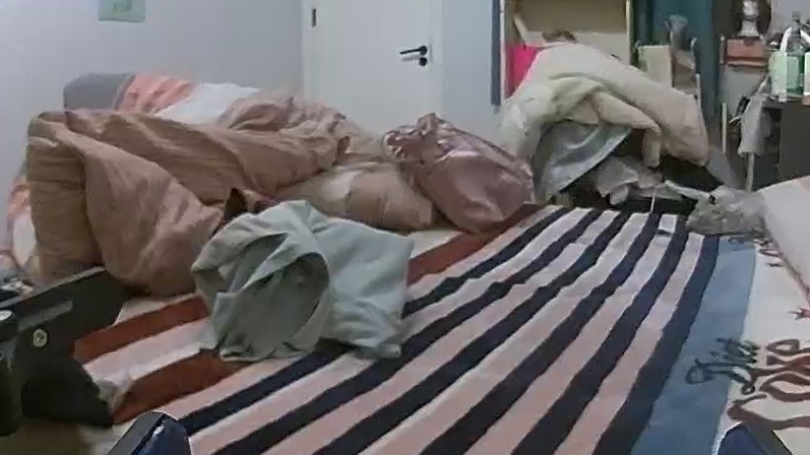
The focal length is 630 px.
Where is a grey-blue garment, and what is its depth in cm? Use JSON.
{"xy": [290, 274], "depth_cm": 67.4}
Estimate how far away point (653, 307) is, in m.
0.81
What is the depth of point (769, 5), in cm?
260.2
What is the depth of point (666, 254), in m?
1.06
